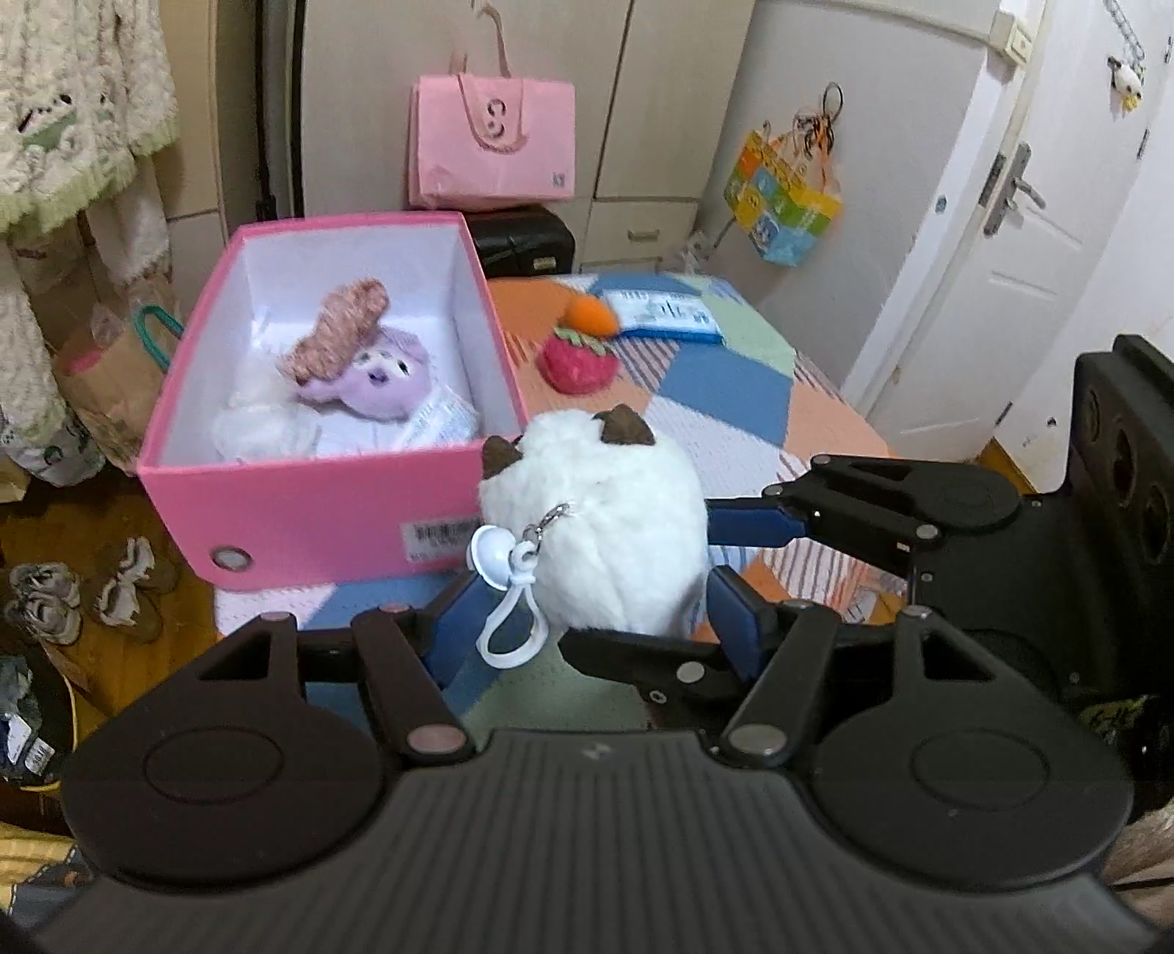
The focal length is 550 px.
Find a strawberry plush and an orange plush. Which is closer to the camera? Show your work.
Strawberry plush: at (577, 360), depth ≈ 44.8 cm
Orange plush: at (591, 316), depth ≈ 51.1 cm
Depths: 44.8 < 51.1
Closer: strawberry plush
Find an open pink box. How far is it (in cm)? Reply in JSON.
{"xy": [316, 514], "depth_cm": 24.9}
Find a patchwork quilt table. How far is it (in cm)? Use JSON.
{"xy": [734, 397], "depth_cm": 50.5}
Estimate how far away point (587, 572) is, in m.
0.154
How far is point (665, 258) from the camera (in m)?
1.483
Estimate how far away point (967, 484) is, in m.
0.161
